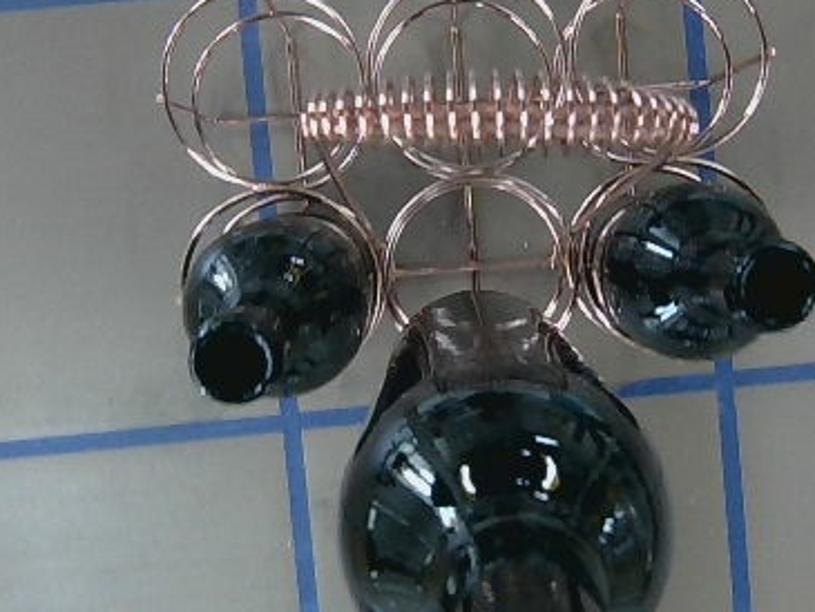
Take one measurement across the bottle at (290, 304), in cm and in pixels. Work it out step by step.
Real size: about 7.3 cm
Opposite edges: (183, 320), (371, 292)
Size in the image = sqrt((371 - 183)^2 + (320 - 292)^2) = 190 px
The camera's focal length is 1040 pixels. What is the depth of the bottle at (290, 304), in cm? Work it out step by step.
Distance from the camera = focal length * real size / size in the image = 1040 * 7.3 / 190 = 40.0 cm
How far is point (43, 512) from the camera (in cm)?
56.4
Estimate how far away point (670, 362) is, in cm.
56.5
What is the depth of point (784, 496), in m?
0.572
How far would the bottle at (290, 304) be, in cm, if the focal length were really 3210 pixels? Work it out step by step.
Distance from the camera = focal length * real size / size in the image = 3210 * 7.3 / 190 = 123.3 cm
